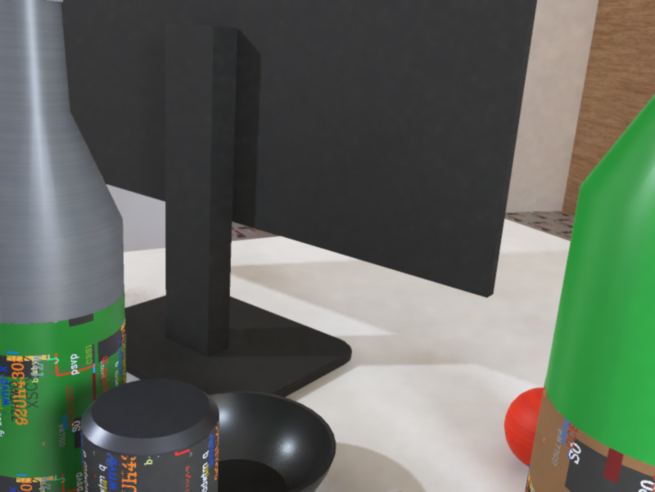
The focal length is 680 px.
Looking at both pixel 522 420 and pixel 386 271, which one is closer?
pixel 522 420

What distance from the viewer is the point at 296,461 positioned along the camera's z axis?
441 mm

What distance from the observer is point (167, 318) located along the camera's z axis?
1.980 ft

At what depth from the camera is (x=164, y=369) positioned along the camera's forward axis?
1.815 feet

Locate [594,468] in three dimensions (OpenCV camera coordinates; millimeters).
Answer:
(90, 75, 227)

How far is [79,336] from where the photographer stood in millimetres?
306

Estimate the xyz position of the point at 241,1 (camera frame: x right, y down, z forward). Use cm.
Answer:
(-6.6, -18.6, 51.4)

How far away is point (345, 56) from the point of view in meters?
0.47

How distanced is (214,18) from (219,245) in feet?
0.59

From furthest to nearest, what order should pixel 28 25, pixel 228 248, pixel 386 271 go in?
pixel 386 271 → pixel 228 248 → pixel 28 25

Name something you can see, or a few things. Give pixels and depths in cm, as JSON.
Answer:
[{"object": "monitor", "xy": [297, 154], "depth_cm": 50.8}]

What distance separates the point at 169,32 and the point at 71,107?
201mm

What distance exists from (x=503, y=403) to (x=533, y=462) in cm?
30.4

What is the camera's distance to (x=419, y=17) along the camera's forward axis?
42.5 centimetres

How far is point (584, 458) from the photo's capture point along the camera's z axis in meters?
0.23

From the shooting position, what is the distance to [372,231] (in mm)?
479

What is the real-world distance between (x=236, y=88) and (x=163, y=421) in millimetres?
337

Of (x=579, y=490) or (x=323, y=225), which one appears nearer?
(x=579, y=490)
